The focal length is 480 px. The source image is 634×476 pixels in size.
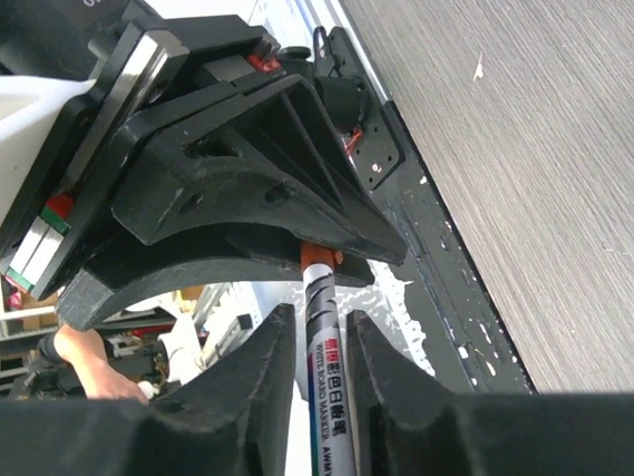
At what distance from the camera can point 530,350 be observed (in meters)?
0.41

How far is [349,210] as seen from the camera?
17.1cm

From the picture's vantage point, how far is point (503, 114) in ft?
1.35

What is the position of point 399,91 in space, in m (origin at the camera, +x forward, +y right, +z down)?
(0.517, 0.088, -0.155)

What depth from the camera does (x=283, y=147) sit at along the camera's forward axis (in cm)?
16.3

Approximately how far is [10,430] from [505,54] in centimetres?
44.7

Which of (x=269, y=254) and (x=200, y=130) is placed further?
(x=269, y=254)

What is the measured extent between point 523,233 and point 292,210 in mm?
322

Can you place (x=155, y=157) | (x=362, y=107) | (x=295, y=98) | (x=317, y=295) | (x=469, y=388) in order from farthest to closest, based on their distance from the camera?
(x=362, y=107), (x=469, y=388), (x=295, y=98), (x=317, y=295), (x=155, y=157)

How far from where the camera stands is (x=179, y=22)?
4.84 inches

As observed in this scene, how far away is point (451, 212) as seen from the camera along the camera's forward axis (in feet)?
1.55

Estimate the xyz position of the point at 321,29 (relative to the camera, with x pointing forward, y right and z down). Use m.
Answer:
(0.606, 0.006, -0.258)

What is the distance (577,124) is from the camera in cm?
35.9

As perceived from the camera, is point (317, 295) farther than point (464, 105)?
No

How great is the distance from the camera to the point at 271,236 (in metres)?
0.16

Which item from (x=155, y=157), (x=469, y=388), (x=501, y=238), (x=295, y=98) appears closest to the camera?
(x=155, y=157)

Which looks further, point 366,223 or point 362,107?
point 362,107

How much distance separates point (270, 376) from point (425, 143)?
439 millimetres

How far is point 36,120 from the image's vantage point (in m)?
0.09

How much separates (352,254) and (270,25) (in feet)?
2.11

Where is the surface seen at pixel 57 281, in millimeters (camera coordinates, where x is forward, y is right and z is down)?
(117, -63, 11)

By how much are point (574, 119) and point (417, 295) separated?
0.24 meters

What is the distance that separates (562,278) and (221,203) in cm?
34.6
